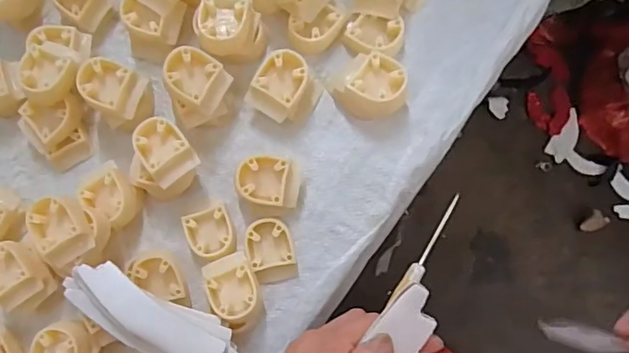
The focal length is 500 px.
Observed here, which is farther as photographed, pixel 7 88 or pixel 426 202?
pixel 426 202

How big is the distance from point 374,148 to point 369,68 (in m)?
0.07

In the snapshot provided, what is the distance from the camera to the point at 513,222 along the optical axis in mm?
1224

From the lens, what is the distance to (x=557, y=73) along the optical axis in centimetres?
129.6

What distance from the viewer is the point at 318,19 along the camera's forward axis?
525mm

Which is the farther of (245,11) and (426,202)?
(426,202)

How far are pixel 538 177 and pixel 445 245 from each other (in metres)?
0.25

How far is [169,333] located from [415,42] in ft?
1.22

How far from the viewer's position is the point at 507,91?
50.29 inches

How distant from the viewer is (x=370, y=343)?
0.28 metres

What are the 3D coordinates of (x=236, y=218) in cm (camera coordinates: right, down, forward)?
(-8.0, 4.3, 49.9)

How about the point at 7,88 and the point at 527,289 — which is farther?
the point at 527,289

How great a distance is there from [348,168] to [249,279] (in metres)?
0.15

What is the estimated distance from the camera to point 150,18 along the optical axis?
0.51 m

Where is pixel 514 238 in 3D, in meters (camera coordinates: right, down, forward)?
(0.443, 0.148, 1.223)

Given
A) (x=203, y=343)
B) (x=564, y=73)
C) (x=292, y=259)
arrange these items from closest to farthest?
(x=203, y=343), (x=292, y=259), (x=564, y=73)

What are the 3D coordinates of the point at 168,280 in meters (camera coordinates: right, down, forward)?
(-0.140, 0.099, 0.455)

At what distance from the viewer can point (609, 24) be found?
1.25 m

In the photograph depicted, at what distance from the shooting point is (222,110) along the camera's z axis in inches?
19.53

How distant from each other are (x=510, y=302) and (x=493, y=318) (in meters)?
0.05

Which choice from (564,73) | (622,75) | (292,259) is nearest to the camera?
(292,259)

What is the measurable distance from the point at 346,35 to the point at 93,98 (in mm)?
256

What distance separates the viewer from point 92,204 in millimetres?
467
